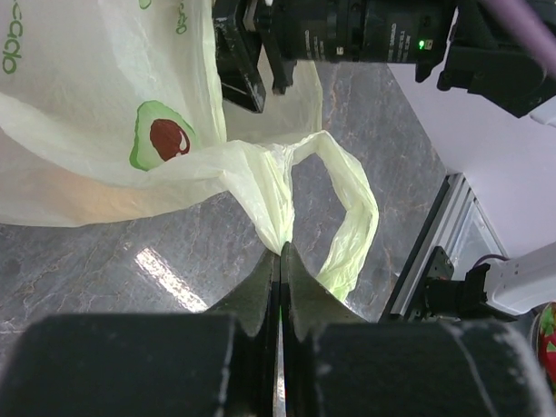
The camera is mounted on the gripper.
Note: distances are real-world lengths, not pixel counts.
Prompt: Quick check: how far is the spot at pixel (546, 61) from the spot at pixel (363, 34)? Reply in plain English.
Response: They're about 10.5 cm apart.

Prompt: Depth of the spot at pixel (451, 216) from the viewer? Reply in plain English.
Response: The spot at pixel (451, 216) sits about 72.5 cm away.

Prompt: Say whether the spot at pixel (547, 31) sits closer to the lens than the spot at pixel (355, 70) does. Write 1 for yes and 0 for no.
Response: 1

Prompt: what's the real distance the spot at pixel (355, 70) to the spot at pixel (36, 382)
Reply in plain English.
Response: It comes to 63.6 cm.

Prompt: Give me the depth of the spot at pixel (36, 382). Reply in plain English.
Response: It's about 3.1 cm away.

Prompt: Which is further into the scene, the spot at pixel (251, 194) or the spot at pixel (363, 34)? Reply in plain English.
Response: The spot at pixel (363, 34), it's more distant.

